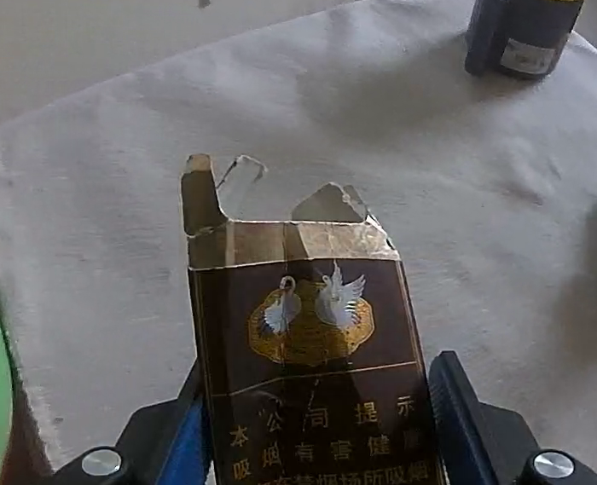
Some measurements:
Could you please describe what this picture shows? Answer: A dark brown cigarette pack with two white birds and Chinese text on it is between the black jaws of a gripper, above a surface covered in pale cloth, with a dark container in the background.
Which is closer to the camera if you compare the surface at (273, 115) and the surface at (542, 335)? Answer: The surface at (542, 335)
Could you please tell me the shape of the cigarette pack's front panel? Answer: It is roughly rectangular.
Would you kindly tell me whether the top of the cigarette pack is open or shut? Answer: Open, with torn edges.
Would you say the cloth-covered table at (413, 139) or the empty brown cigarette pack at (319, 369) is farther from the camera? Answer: The cloth-covered table
